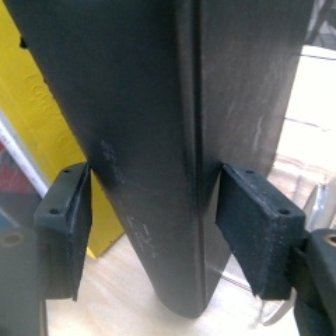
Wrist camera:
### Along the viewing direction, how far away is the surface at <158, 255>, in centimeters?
13.9

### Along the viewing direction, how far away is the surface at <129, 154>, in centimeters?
7.8

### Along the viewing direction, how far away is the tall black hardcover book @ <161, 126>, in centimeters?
6.5

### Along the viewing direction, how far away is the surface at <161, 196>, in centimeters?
8.7

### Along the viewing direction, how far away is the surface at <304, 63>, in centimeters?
34.5

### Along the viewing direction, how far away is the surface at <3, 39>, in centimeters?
9.7

